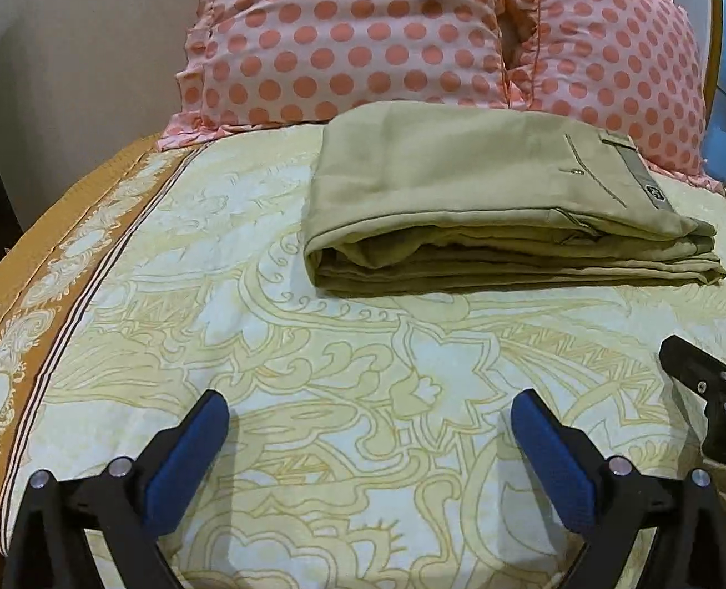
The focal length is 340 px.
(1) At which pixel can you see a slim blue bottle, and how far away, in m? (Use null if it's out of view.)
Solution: null
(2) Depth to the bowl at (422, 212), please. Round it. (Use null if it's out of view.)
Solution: null
